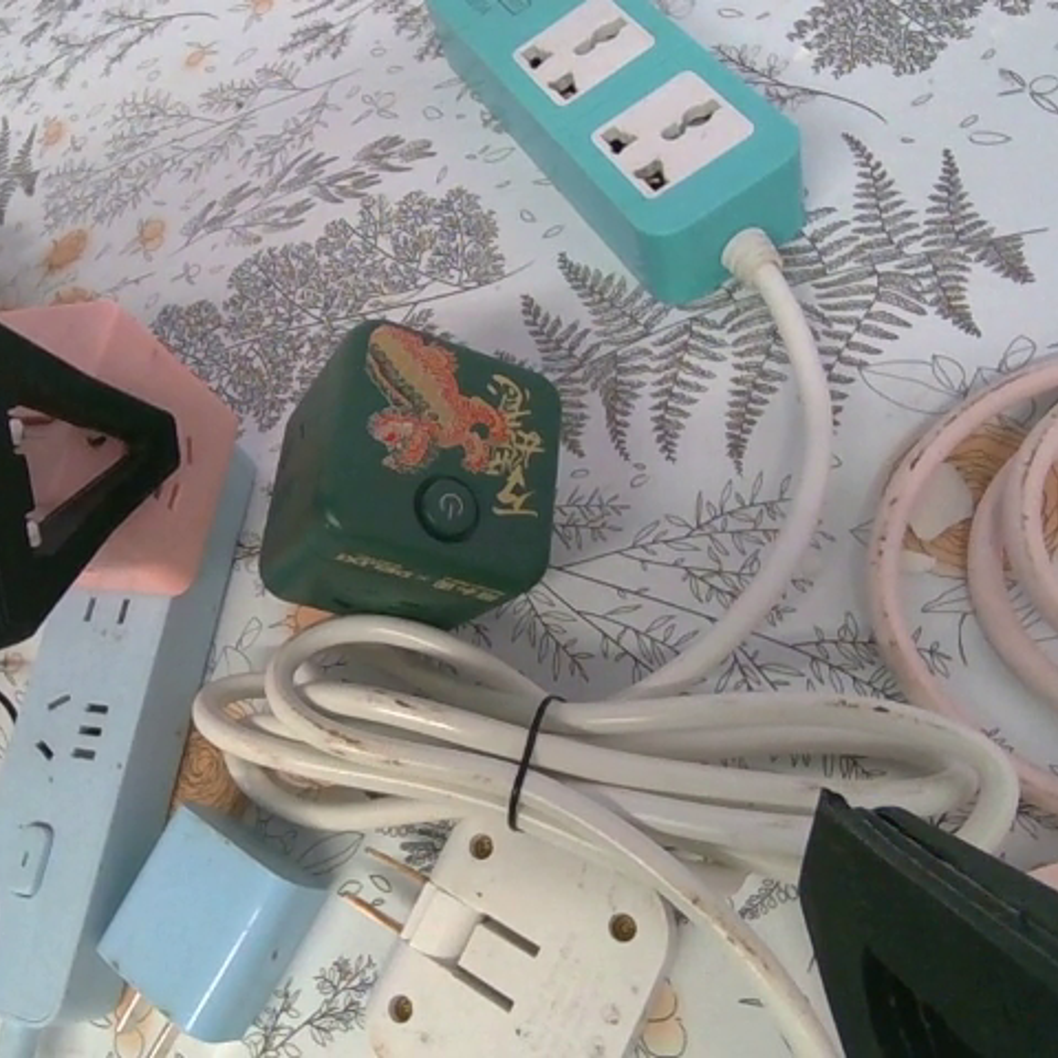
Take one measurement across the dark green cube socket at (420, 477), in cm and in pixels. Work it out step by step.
Actual size ≈ 6.6 cm
Opposite edges: (391, 613), (450, 341)
Size in the image = √((450 − 391)² + (613 − 341)²) = 278 px
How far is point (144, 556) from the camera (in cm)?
25.5
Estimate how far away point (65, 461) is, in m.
0.225
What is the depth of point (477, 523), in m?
0.209
